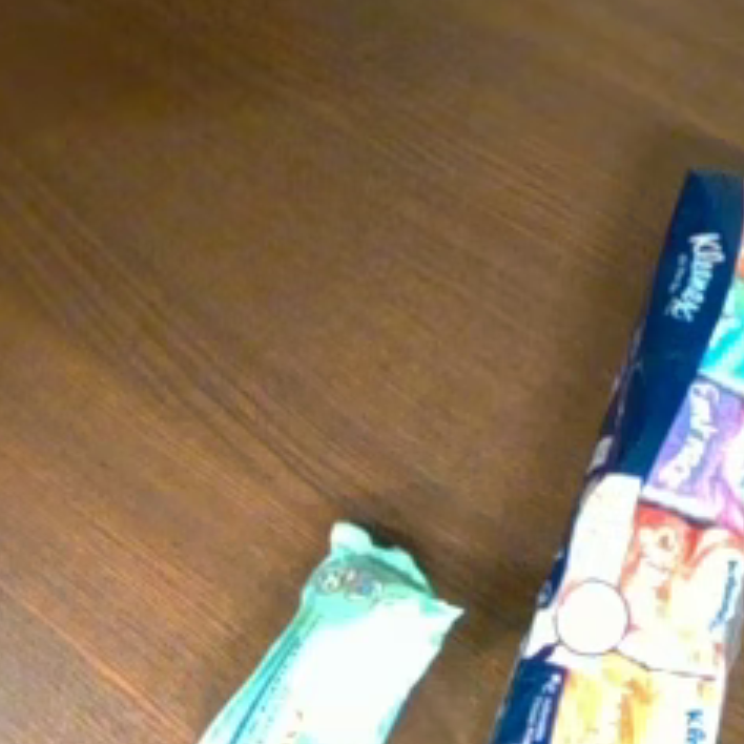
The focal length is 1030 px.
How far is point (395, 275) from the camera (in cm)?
50.0
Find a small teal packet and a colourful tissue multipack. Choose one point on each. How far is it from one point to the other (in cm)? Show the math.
Small teal packet: pixel (291, 742), depth ≈ 36.1 cm
Colourful tissue multipack: pixel (619, 679), depth ≈ 35.6 cm
Difference in the image plane ≈ 11.8 cm
Depth difference = 36.1 - 35.6 = 0.5 cm
Total distance = sqrt(difference in the image plane^2 + depth difference^2) = sqrt(11.8^2 + 0.5^2) = 11.8 cm
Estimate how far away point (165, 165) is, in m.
0.533
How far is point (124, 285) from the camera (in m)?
0.500
